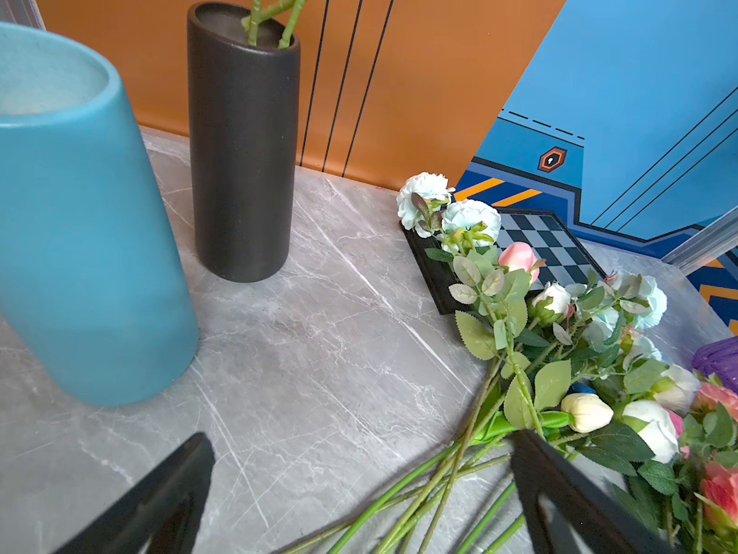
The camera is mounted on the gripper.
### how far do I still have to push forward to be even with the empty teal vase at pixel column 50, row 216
5.4 centimetres along the approach axis.

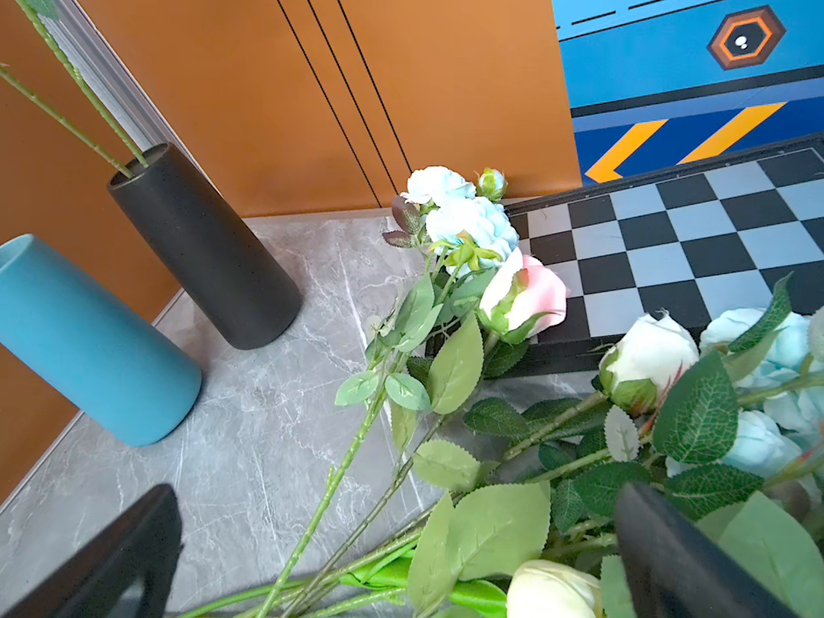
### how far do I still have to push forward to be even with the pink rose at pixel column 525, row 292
19.5 centimetres along the approach axis.

